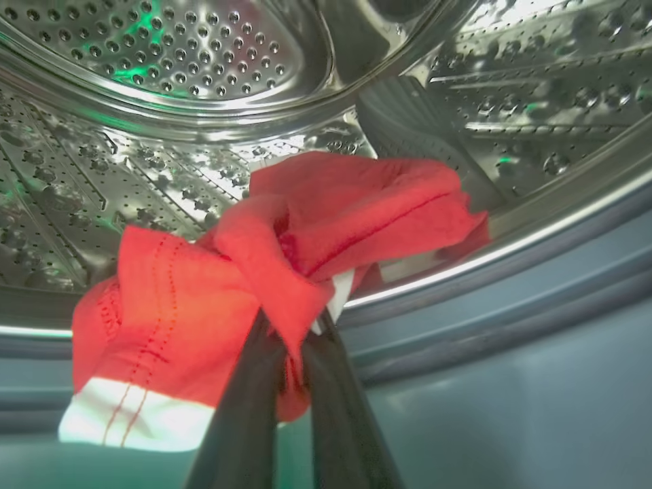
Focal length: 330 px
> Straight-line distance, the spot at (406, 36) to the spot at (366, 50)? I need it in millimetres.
36mm
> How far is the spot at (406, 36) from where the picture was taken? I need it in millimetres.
298mm
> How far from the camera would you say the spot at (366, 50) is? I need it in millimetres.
304mm
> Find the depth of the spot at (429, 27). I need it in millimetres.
286mm
